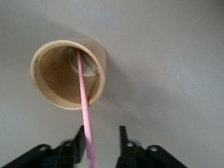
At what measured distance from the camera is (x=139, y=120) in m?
0.318

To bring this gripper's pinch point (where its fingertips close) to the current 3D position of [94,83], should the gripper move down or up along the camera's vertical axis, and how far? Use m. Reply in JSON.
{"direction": "up", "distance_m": 0.061}

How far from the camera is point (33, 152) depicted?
0.104m

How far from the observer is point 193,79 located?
285mm

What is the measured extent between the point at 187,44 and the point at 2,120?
0.439 metres

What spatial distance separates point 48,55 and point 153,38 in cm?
19.0

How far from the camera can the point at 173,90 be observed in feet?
0.964

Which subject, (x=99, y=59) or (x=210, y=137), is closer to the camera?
(x=99, y=59)

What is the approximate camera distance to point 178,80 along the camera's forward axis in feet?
0.937

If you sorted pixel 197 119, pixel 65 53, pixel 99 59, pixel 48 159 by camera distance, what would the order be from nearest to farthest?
pixel 48 159, pixel 99 59, pixel 65 53, pixel 197 119

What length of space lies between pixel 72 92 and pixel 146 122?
0.202 meters

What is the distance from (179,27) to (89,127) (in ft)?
0.786

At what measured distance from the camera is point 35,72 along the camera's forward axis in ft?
0.478

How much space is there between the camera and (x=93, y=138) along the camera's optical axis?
0.432 ft

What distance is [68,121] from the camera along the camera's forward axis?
0.317 metres

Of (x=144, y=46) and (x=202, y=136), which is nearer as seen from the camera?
(x=144, y=46)

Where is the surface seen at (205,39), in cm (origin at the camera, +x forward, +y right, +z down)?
(25.8, 17.8, -8.6)

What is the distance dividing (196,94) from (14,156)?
475 mm

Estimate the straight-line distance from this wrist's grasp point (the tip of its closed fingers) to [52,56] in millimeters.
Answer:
120

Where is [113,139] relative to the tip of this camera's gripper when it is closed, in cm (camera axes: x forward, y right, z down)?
(17.3, 1.2, 7.6)

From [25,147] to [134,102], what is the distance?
29.9 centimetres

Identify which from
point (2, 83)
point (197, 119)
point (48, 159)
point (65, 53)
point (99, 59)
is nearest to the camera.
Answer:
point (48, 159)

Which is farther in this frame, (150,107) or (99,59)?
(150,107)

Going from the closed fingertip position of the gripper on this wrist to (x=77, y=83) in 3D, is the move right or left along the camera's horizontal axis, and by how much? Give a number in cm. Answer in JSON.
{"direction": "left", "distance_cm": 5.0}

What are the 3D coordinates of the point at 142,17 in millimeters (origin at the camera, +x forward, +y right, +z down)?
(244, 54, -121)

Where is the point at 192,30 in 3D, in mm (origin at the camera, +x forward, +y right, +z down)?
(252, 149, -102)

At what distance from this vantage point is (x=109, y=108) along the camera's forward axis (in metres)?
0.306
